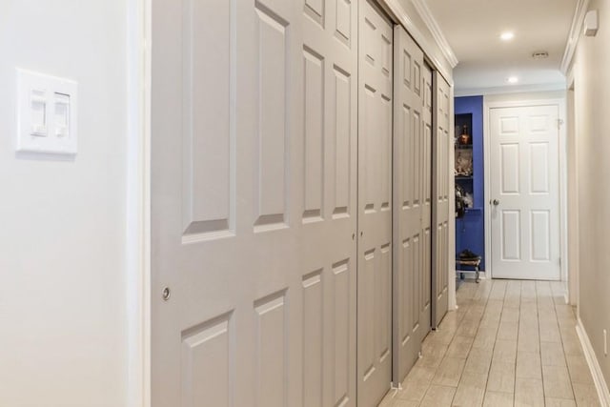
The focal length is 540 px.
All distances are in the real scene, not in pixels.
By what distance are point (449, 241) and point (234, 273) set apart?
4.07 m

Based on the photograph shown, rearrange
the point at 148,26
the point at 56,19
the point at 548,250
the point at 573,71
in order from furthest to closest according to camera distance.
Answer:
the point at 548,250, the point at 573,71, the point at 148,26, the point at 56,19

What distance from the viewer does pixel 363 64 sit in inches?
99.7

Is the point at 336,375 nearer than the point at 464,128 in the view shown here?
Yes

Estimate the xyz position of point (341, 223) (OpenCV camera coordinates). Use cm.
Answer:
(15, 8, 228)

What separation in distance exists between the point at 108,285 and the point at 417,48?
3147 mm

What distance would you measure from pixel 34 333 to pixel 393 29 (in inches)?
108

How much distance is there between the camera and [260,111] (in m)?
1.54

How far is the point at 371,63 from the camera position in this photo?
105 inches

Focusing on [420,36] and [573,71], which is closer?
[420,36]

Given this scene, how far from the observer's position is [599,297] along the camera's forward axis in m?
3.15

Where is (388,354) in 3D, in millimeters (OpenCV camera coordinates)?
(466, 842, 3023)

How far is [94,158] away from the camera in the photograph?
3.01ft

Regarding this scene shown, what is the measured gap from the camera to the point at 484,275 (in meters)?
7.10

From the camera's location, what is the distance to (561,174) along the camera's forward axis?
680 cm

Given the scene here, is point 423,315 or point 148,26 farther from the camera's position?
point 423,315

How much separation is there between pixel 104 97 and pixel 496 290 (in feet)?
19.6

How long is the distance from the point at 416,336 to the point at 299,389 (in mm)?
2007

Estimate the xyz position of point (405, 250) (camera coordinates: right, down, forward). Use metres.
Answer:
(0.62, 0.29, 3.33)

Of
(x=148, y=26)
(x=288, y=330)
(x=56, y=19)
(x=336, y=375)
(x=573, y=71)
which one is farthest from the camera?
(x=573, y=71)

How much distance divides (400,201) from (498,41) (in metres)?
2.41

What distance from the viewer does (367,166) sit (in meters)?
2.64

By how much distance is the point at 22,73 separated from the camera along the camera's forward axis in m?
0.79
